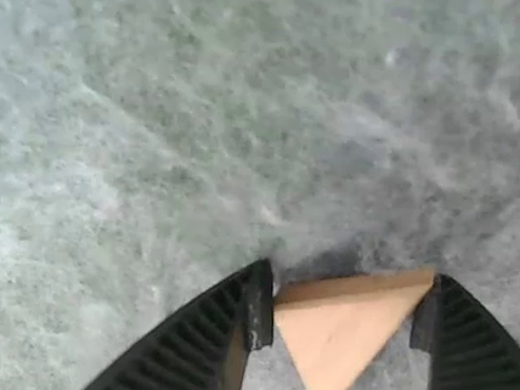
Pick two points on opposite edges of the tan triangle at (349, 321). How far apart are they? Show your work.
Real span ~ 2.2 cm
Endpoints: (303, 283), (381, 348)
Span in pixels = sqrt((381 - 303)**2 + (348 - 283)**2) = 102 px
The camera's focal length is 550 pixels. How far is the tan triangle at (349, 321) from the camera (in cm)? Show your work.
Distance from the camera = focal length * real span / span in pixels = 550 * 2.2 / 102 = 11.9 cm
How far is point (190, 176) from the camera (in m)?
0.118
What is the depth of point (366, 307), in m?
0.115
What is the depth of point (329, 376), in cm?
12.4
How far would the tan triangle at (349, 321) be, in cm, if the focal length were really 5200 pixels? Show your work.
Distance from the camera = focal length * real span / span in pixels = 5200 * 2.2 / 102 = 112.2 cm
